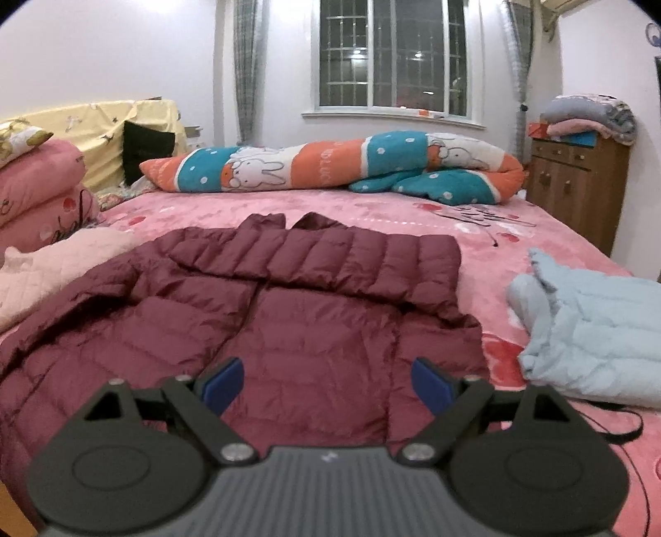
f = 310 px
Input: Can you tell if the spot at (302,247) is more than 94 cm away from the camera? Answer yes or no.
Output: no
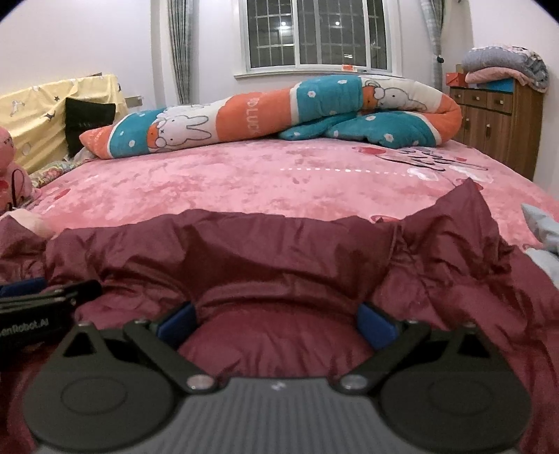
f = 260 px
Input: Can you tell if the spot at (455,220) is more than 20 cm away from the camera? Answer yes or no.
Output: no
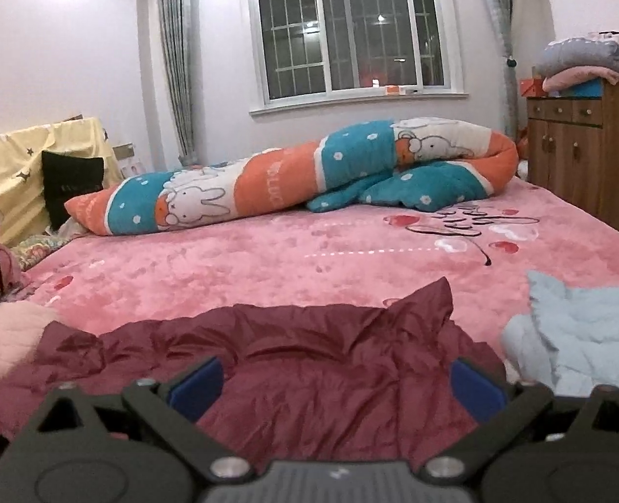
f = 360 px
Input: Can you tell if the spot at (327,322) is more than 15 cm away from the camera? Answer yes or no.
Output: yes
